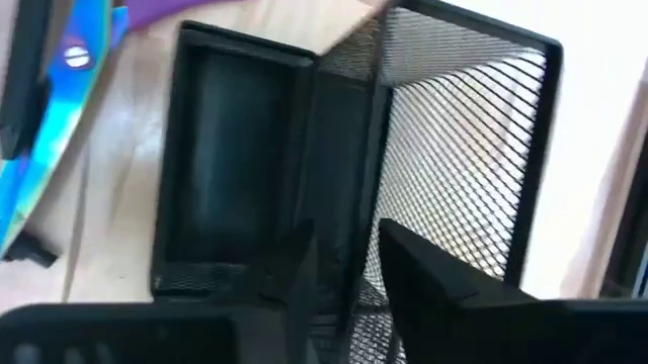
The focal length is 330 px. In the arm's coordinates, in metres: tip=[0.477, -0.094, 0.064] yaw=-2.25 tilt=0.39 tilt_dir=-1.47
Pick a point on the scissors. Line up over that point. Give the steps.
Scissors: pixel (54, 132)
Going straight down, the gripper lands at: (305, 204)
Gap right in the image ≈ -0.105 m
Gap up in the image ≈ 0.036 m
Image right, in the arm's axes = (cos(yaw), sin(yaw)) = (cos(-2.25), sin(-2.25)) = (-0.628, -0.778)
Image up, in the arm's axes = (-sin(yaw), cos(yaw)) = (0.778, -0.628)
Move = gap right × image right + gap up × image up = -0.105 × (-0.628, -0.778) + 0.036 × (0.778, -0.628) = (0.094, 0.059) m
Goal = tip + move = (0.477, -0.094) + (0.094, 0.059) = (0.571, -0.035) m
Length of the move = √(0.094² + 0.059²) = 0.111 m
Lined up to begin with (within 0.02 m)? 0.111 ≥ 0.02, so no
